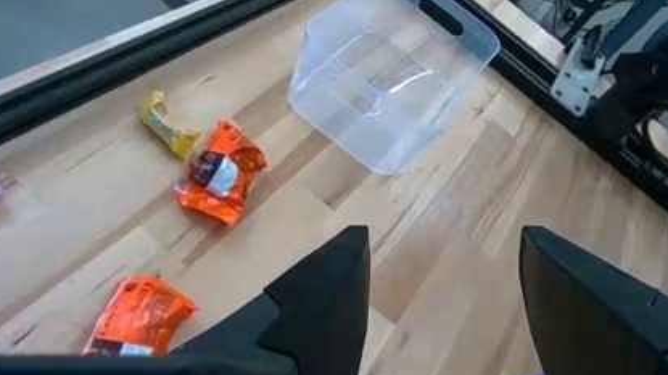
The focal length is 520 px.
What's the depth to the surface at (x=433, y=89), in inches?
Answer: 21.7 in
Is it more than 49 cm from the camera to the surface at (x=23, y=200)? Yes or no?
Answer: no
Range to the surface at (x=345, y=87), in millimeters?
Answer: 501 mm
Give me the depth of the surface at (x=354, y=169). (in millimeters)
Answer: 451 mm
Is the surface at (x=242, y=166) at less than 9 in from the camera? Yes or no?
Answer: no
